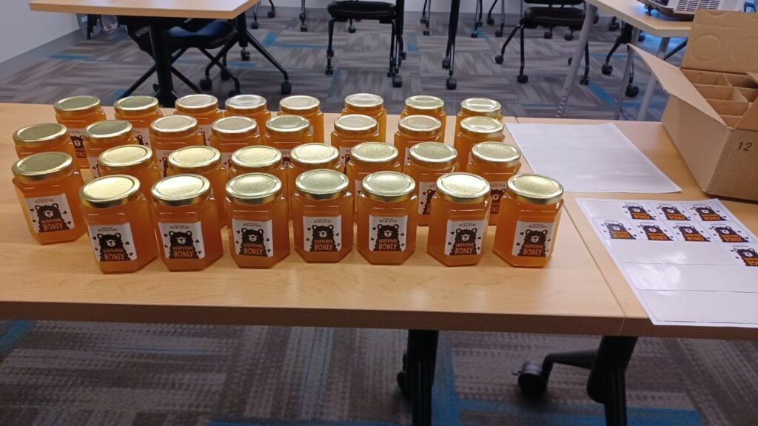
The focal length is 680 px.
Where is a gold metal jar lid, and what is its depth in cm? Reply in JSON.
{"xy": [42, 166], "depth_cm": 70.6}
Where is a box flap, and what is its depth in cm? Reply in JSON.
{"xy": [676, 83], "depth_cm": 87.7}
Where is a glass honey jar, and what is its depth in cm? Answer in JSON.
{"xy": [118, 223], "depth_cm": 66.6}
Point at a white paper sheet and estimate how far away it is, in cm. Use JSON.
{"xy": [589, 158], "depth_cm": 96.4}
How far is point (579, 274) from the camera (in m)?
0.72
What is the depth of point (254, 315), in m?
0.67
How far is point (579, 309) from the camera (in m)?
0.67
